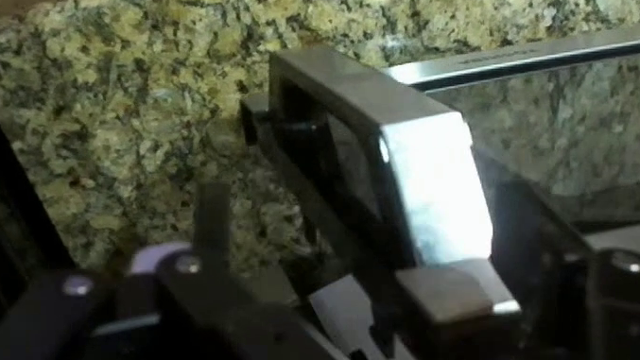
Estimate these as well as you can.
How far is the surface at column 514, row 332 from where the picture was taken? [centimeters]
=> It's about 17 centimeters away.
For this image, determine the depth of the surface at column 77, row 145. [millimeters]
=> Roughly 412 millimeters.
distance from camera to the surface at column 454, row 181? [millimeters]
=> Somewhere near 201 millimeters.
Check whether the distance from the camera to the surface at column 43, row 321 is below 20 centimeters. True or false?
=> true
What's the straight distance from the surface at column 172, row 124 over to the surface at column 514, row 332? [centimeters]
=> Around 30 centimeters.
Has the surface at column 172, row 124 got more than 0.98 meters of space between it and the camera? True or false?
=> false
